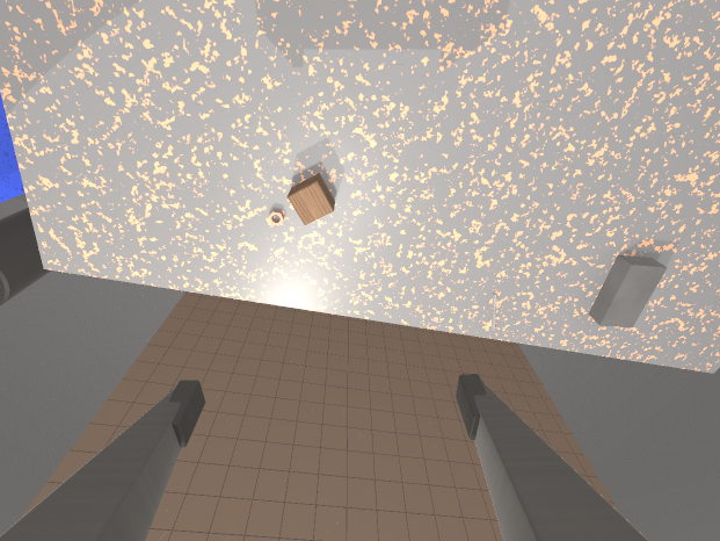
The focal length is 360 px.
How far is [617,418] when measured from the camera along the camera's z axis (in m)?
1.608

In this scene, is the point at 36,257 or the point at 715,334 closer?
the point at 36,257

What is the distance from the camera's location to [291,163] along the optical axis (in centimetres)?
40.5

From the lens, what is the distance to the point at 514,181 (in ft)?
1.382

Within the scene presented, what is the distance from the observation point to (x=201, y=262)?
464mm

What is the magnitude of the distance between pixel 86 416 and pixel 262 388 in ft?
4.014

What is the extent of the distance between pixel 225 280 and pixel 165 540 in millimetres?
398

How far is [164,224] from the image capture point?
437 mm

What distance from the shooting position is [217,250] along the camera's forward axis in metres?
0.456

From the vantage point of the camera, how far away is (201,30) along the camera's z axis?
34.3cm

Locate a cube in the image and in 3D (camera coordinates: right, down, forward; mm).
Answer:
(311, 199), at (-52, -76, 388)

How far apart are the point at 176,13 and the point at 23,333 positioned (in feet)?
4.870

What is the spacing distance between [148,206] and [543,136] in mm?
456

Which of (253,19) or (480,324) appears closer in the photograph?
(253,19)

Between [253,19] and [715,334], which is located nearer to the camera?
[253,19]

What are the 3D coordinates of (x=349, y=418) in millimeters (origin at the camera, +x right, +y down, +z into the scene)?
(-22, 318, 776)

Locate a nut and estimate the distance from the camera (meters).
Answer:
(274, 221), 0.433 meters

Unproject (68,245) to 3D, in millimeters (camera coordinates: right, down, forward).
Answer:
(-358, -31, 448)

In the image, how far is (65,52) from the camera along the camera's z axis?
0.350 m

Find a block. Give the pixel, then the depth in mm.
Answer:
(626, 290), 468 mm
